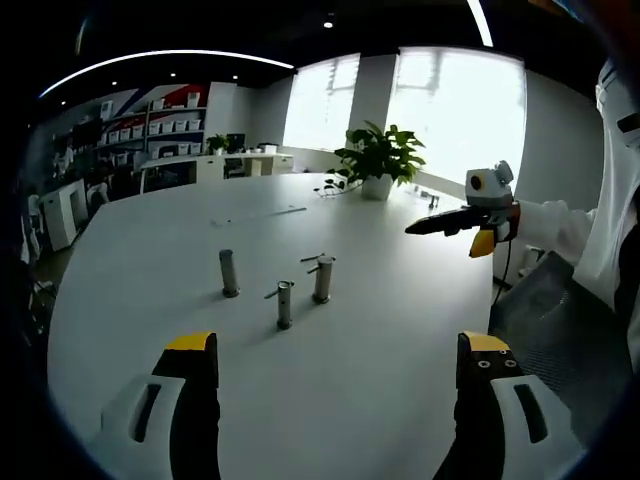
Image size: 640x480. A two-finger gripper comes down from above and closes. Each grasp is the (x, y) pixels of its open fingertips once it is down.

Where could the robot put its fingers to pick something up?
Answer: [[214, 274], [243, 270]]

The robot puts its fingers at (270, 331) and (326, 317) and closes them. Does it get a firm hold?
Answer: No

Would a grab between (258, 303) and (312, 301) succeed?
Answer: Yes

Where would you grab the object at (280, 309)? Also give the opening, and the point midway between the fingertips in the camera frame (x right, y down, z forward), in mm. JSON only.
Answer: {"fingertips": [[271, 304], [299, 304]], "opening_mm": 32, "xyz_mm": [-55, 68, 228]}

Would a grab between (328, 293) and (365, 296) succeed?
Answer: No

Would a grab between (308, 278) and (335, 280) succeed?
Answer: Yes

